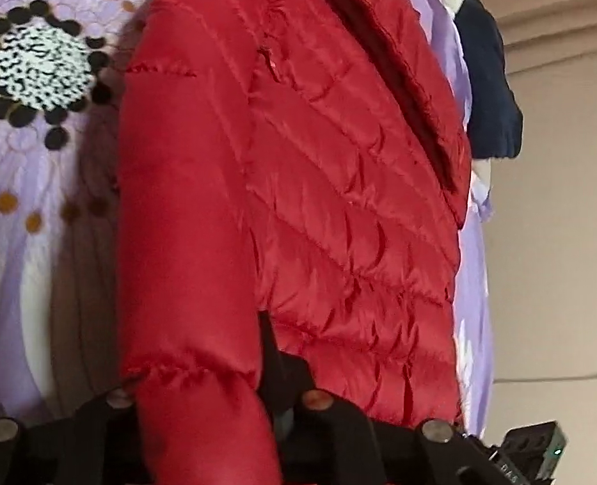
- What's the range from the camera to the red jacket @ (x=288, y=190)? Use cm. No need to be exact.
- 15 cm
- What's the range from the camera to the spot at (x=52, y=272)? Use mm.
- 86 mm
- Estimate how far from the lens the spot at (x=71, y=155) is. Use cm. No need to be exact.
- 9 cm
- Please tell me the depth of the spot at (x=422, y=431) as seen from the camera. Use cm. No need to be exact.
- 7 cm
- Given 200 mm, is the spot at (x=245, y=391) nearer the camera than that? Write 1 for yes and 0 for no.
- 1
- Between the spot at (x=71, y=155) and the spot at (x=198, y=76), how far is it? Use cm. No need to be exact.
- 4 cm
